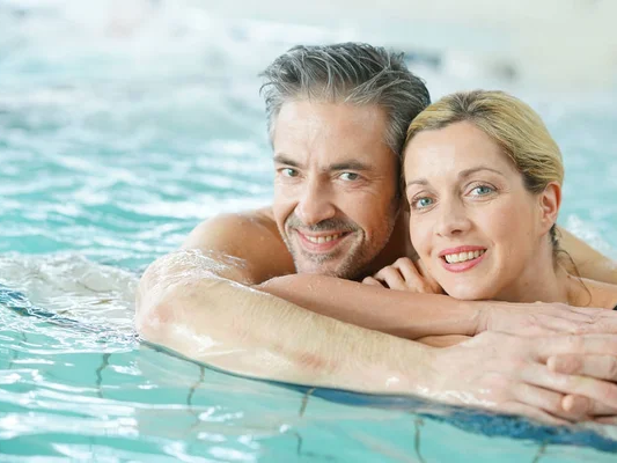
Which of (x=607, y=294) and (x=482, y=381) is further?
(x=607, y=294)

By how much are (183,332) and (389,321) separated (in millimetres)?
786

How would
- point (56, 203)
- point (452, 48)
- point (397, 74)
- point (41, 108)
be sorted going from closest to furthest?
point (397, 74) → point (56, 203) → point (41, 108) → point (452, 48)

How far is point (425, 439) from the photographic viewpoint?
101 inches

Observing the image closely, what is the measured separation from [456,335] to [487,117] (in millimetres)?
838

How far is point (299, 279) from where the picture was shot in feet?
10.9

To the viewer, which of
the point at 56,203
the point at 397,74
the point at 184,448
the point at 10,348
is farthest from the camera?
the point at 56,203

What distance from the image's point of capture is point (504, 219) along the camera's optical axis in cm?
307

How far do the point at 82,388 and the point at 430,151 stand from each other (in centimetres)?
156

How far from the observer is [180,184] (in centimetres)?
832

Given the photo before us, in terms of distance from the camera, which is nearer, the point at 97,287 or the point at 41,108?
the point at 97,287

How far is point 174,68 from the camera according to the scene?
667 inches

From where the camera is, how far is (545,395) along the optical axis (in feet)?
8.47

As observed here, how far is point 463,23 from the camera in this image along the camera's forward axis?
22362 mm

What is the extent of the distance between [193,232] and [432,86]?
544 inches

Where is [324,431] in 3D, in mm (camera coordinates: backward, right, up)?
(-2638, 52, -638)

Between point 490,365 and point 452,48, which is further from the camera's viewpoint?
point 452,48

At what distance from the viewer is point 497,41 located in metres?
22.3

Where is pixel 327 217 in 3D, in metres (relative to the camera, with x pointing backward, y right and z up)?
(-3.67, 0.08, 0.06)

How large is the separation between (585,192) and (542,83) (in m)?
11.2

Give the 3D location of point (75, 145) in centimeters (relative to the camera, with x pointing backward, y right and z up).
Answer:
(-965, -271, 100)

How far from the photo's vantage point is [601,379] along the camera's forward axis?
2.59 m

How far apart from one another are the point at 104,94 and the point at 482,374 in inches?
429
